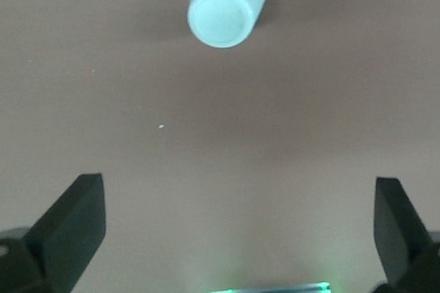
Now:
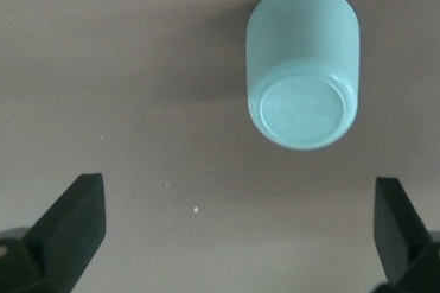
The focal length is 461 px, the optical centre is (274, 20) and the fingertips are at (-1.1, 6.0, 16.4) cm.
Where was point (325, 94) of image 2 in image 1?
[233, 9]
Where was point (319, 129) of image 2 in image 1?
[229, 32]
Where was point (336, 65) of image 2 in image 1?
out of view
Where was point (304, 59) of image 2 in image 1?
out of view
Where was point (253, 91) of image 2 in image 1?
[189, 8]
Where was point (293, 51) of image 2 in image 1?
out of view
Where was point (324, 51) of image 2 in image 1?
out of view
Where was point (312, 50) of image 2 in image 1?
out of view
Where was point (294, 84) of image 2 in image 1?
[214, 1]
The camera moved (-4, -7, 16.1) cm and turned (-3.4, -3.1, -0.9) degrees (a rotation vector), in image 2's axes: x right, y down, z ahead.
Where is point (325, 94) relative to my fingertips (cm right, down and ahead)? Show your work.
Match in image 1: (233, 9)
Lens distortion: small
Without the rotation = (233, 9) rotated by (3.4, 3.1, 0.9) degrees = (258, -19)
Parallax in y = -19 - 94 = -113 px
Pixels from centre = -19 - 20 = -39 px
Depth = (focal length * move down - pixels from centre * move ahead) / parallax = (461 * (-7) - (-39) * 16.1) / (-113) = (-3227 - (-627.9)) / (-113) = -2599.1 / (-113) = 23.0 cm
Right of the camera = (x - centre x) * depth / focal length = (325 - 274) * 23.0 / 461 = 2.5 cm
Down from the camera = (y - centre y) * depth / focal length = (94 - 20) * 23.0 / 461 = 3.7 cm
From the fingertips = (right, down, depth) - fingertips = (2.5, 3.7, 23.0) - (-1.1, 6.0, 16.4) = (3.6, -2.3, 6.6) cm
Would closing now pinch that exact spot? no
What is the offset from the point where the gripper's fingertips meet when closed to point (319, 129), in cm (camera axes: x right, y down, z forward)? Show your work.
Match in image 1: (229, 32)
Lens distortion: small
Without the rotation = (229, 32) rotated by (3.4, 3.1, 0.9) degrees = (254, 4)
Parallax in y = 4 - 129 = -125 px
Pixels from centre = 4 - 20 = -16 px
Depth = (focal length * move down - pixels from centre * move ahead) / parallax = (461 * (-7) - (-16) * 16.1) / (-125) = (-3227 - (-257.6)) / (-125) = -2969.4 / (-125) = 23.8 cm
Right of the camera = (x - centre x) * depth / focal length = (319 - 274) * 23.8 / 461 = 2.3 cm
Down from the camera = (y - centre y) * depth / focal length = (129 - 20) * 23.8 / 461 = 5.6 cm
From the fingertips = (right, down, depth) - fingertips = (2.3, 5.6, 23.8) - (-1.1, 6.0, 16.4) = (3.4, -0.4, 7.4) cm
Would closing now pinch that exact spot? no
